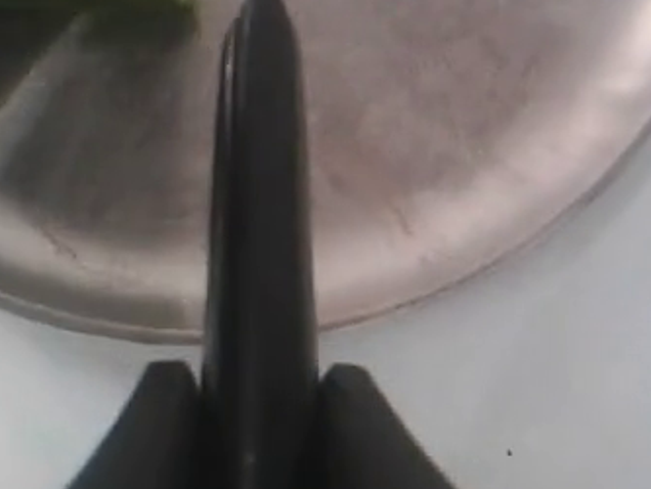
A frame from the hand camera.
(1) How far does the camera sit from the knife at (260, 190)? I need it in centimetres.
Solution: 12.1 centimetres.
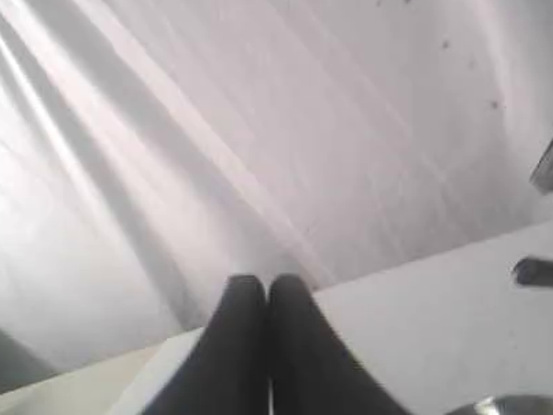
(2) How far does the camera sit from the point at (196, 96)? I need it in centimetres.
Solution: 112.3 centimetres.
